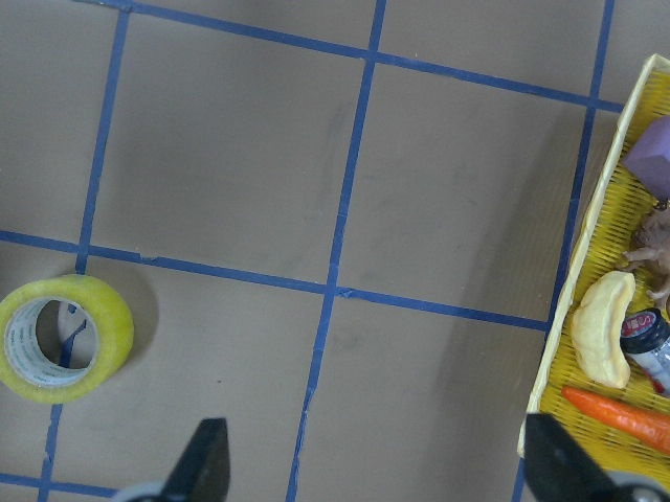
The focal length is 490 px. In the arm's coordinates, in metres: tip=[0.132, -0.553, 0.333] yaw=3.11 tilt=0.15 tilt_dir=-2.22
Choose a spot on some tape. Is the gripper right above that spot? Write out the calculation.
Tape: pixel (28, 373)
Where the gripper would land: (324, 315)
Offset right in the picture ≈ -0.271 m
Offset up in the picture ≈ -0.043 m
Picture right, in the arm's axes = (cos(yaw), sin(yaw)) = (cos(3.11), sin(3.11)) = (-1.000, 0.032)
Picture up, in the arm's axes = (-sin(yaw), cos(yaw)) = (-0.032, -1.000)
Move = offset right · picture right + offset up · picture up = -0.271 · (-1.000, 0.032) + (-0.043) · (-0.032, -1.000) = (0.272, 0.034) m
New position = tip + move = (0.132, -0.553) + (0.272, 0.034) = (0.404, -0.519) m
Distance to move = √(0.272² + 0.034²) = 0.274 m
Lined up (within 0.02 m)? 0.274 ≥ 0.02, so no
